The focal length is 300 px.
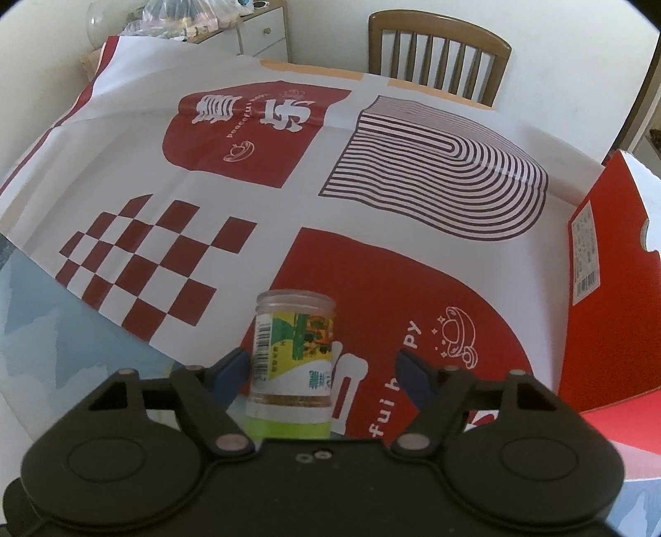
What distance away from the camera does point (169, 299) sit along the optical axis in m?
0.215

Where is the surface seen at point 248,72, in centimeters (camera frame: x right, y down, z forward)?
(-12.2, -34.0, 40.6)

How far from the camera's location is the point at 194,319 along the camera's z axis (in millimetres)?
207

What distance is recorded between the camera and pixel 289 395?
0.138 metres

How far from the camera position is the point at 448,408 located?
6.9 cm

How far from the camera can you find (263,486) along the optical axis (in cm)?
4.5

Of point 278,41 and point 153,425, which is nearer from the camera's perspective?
point 153,425

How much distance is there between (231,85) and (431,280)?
0.407 m

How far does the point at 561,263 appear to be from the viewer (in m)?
0.221

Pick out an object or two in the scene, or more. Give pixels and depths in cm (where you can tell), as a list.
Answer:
- red-and-white patterned mat (207,198): 26.4 cm
- wooden chair (442,27)
- open red box (599,289)
- clear jar (296,351)

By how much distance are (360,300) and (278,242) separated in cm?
7.8

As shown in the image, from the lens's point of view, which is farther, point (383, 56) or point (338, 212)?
point (383, 56)

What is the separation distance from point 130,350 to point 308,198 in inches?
7.53

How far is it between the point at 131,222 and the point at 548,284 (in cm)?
38.7

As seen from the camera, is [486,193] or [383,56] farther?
[383,56]

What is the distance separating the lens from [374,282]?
213 mm

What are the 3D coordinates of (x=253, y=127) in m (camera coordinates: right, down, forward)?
(-0.081, -0.177, 0.315)

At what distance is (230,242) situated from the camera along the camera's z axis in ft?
0.783
